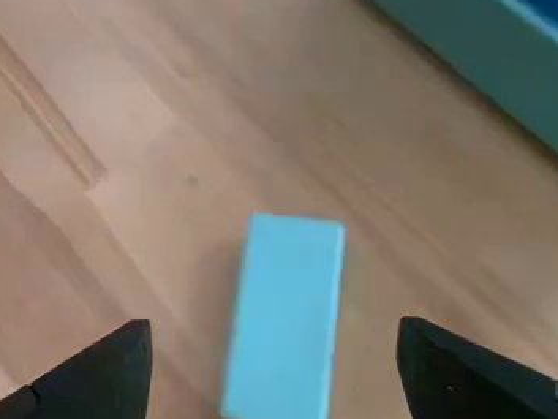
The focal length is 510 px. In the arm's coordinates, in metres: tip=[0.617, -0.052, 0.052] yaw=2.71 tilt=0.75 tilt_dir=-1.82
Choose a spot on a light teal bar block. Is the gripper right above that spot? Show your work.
Light teal bar block: pixel (282, 321)
Spot straight below the gripper: (293, 365)
Offset right in the picture ~ -0.002 m
Offset up in the picture ~ 0.012 m
Picture right, in the arm's axes = (cos(yaw), sin(yaw)) = (cos(2.71), sin(2.71)) = (-0.908, 0.418)
Picture up, in the arm's axes = (-sin(yaw), cos(yaw)) = (-0.418, -0.908)
Move = offset right * picture right + offset up * picture up = -0.002 * (-0.908, 0.418) + 0.012 * (-0.418, -0.908) = (-0.003, -0.012) m
Target = tip + move = (0.617, -0.052) + (-0.003, -0.012) = (0.614, -0.064) m
Distance to move = sqrt((-0.003)**2 + (-0.012)**2) = 0.012 m
Lined up (within 0.02 m)? 0.012 < 0.02, so yes
